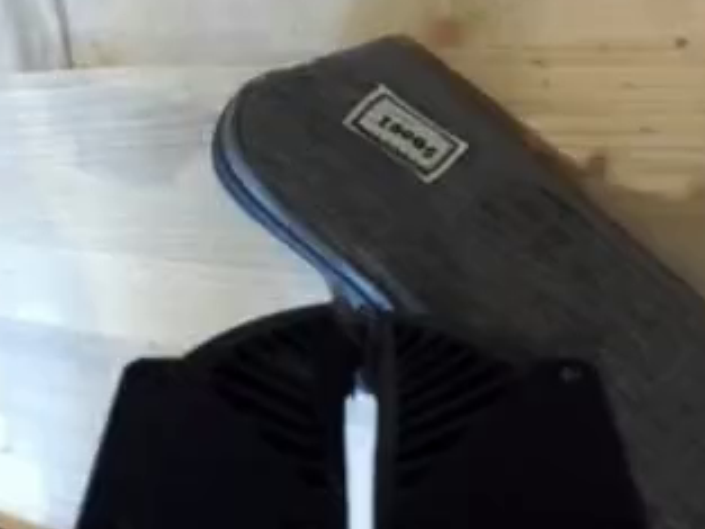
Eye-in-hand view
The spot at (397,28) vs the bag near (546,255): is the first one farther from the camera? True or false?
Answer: True
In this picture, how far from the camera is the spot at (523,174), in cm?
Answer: 26.7 centimeters
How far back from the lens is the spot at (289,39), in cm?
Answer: 33.4 centimeters
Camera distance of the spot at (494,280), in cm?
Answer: 23.2 centimeters
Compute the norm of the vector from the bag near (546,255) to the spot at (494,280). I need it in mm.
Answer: 22 millimeters
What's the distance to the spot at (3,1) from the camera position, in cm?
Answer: 41.3 centimeters
